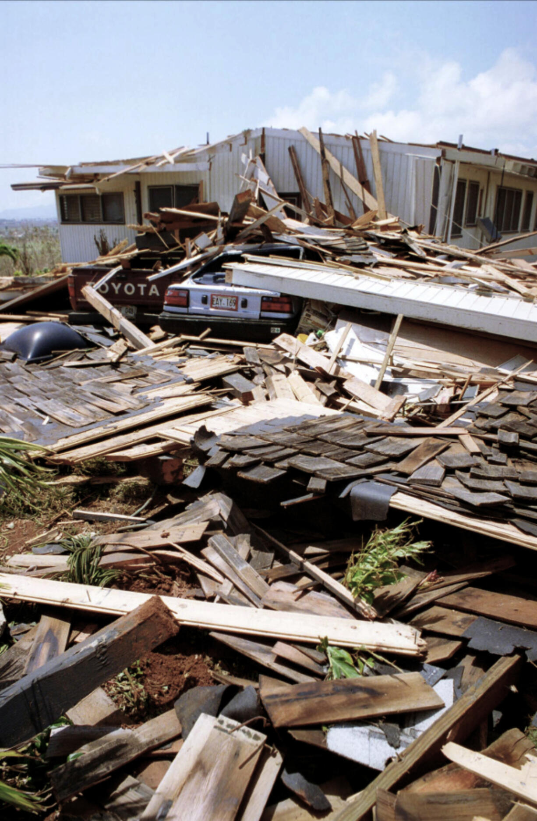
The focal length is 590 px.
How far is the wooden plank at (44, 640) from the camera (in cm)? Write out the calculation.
Edge pixels: (51, 613), (32, 672)
Real size ~ 38.2 cm
Apparent size = sqrt((51 - 32)**2 + (672 - 613)**2) = 62 px
Distance = focal length * real size / apparent size = 590 * 38.2 / 62 = 363.5 cm
